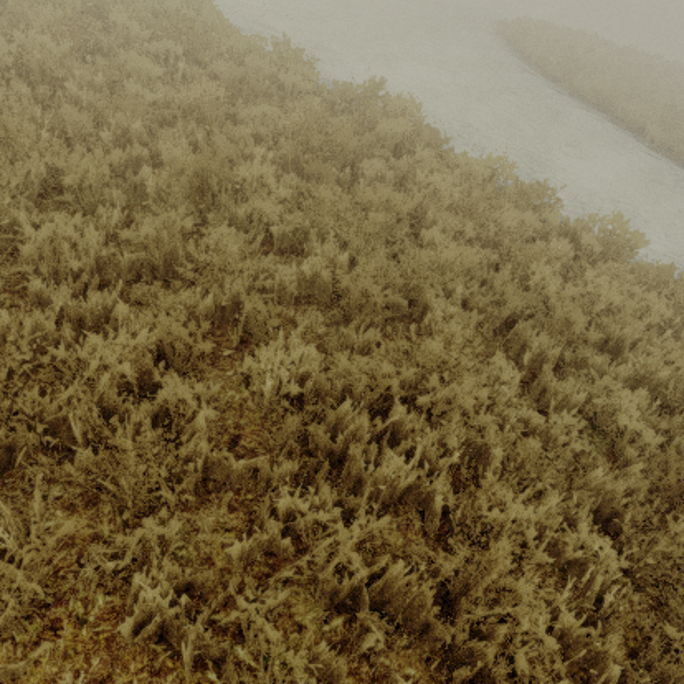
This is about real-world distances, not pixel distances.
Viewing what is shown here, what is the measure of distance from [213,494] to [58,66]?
216 inches

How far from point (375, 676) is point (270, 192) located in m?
4.42

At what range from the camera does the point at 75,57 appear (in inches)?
276

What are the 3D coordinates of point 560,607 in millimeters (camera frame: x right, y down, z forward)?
(1286, 1518, 3141)

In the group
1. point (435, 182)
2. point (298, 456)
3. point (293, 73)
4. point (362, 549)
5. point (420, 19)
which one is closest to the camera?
point (362, 549)

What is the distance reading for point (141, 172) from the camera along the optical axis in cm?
525

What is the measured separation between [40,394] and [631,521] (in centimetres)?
406

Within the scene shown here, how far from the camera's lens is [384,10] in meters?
17.4

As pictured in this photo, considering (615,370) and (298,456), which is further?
(615,370)

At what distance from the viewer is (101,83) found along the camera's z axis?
6319mm

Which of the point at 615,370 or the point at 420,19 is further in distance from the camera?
the point at 420,19

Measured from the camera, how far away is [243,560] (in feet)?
10.6

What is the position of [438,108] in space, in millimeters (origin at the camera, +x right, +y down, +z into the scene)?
(2155, -5180, 10995)

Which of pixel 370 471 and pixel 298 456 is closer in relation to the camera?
pixel 370 471

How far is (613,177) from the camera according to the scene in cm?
1084

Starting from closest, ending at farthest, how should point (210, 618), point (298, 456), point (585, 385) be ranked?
point (210, 618) → point (298, 456) → point (585, 385)

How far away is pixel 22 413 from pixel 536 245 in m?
5.63

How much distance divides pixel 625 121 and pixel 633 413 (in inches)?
543

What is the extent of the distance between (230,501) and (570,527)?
2352mm

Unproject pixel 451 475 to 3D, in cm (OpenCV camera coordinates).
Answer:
(81, 94, 388)

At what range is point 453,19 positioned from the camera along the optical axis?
20.0 m

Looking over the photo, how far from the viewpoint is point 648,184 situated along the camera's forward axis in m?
11.1

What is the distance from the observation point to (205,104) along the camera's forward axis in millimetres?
6059
